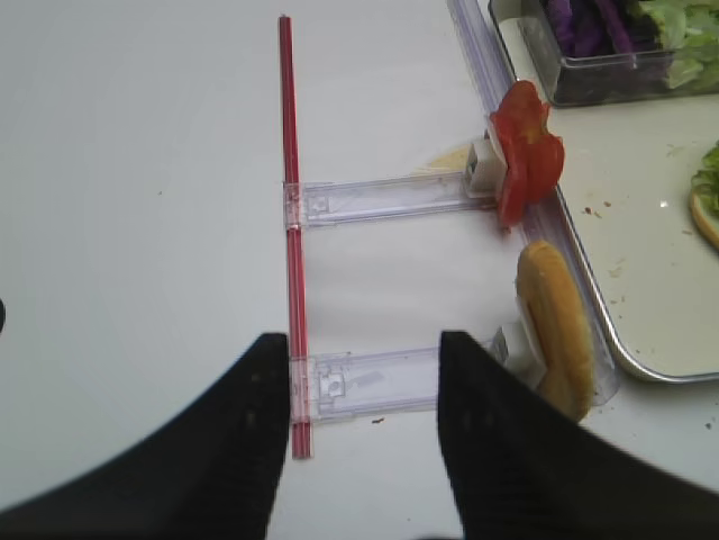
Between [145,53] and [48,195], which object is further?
[145,53]

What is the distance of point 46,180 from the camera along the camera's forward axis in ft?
1.415

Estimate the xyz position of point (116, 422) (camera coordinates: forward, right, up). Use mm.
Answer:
(327, -144, -105)

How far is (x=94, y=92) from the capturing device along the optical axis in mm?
484

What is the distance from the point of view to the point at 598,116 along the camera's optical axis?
44.1 centimetres

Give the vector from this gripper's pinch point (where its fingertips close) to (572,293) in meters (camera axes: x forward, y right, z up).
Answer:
(0.140, 0.099, 0.005)

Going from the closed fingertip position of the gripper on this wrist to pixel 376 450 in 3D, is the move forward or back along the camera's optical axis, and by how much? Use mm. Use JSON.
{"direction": "forward", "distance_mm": 191}

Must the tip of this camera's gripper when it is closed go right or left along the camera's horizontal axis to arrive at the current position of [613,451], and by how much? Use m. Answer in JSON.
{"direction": "right", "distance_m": 0.032}

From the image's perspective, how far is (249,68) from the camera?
0.494m

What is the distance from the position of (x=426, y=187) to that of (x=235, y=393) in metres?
0.337

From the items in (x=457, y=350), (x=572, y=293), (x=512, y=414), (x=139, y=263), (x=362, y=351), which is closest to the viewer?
(x=512, y=414)

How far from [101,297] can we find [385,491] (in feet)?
0.734

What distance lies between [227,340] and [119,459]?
0.288 metres

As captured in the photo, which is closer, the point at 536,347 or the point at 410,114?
the point at 536,347

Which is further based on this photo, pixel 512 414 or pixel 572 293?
pixel 572 293

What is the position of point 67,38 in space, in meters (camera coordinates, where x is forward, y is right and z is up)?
(0.527, -0.278, 0.195)

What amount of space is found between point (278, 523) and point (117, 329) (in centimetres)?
16.1

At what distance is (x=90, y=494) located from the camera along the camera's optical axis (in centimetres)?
6.1

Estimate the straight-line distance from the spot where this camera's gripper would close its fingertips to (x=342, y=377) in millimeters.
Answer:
221

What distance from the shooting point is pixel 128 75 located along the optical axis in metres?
0.494

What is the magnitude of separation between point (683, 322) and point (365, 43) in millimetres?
344

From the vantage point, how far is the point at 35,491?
0.309 m

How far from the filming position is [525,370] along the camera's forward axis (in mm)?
305

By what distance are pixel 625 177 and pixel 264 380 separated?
385 millimetres

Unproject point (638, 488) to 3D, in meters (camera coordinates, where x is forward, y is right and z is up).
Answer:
(0.061, 0.031, -0.027)

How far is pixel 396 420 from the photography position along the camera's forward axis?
320 millimetres

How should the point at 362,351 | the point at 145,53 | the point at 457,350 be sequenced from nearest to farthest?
the point at 457,350
the point at 362,351
the point at 145,53
